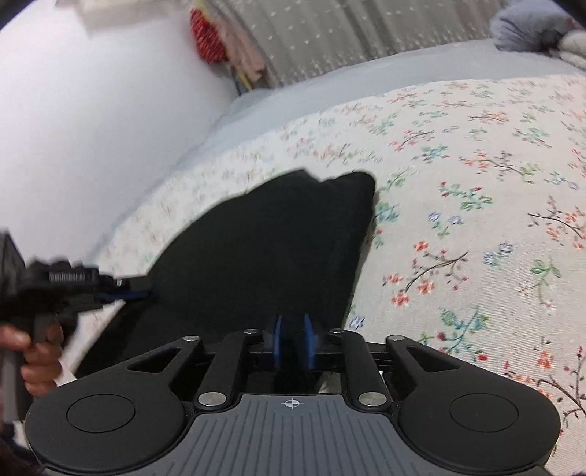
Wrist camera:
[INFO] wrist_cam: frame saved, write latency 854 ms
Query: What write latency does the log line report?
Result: 854 ms
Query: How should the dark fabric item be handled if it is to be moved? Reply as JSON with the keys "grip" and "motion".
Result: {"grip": "pinch a fold or edge of the cloth firmly", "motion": "lift slowly so it does not drag the bedding along"}
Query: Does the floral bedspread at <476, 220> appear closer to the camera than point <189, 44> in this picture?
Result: Yes.
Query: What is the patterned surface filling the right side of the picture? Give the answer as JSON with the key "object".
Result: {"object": "bedspread or sheet with a floral print"}
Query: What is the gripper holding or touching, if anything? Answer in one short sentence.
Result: The gripper's jaws seem to be touching or right at the near edge of the dark cloth.
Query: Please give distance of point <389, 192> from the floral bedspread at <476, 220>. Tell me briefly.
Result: Measured in 3D, the distance from point <389, 192> to the floral bedspread at <476, 220> is 9.8 centimetres.
